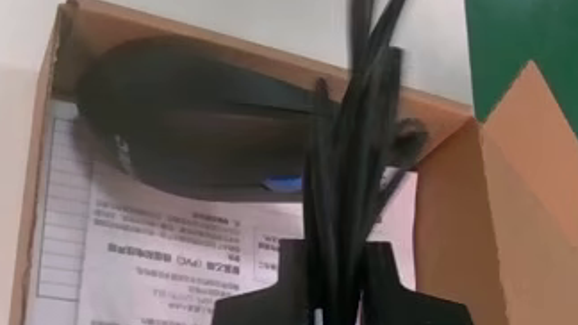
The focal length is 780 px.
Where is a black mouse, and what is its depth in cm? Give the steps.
Location: (209, 140)
Edge pixels: (174, 193), (207, 51)
Apparent size = √((207 - 174)² + (193 - 51)²) = 146 px
True size ≈ 5.0 cm
Depth = focal length × true size / apparent size = 780 × 5.0 / 146 = 26.7 cm
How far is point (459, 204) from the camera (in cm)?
32.5
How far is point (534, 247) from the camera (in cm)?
33.0
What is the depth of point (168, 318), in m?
0.282
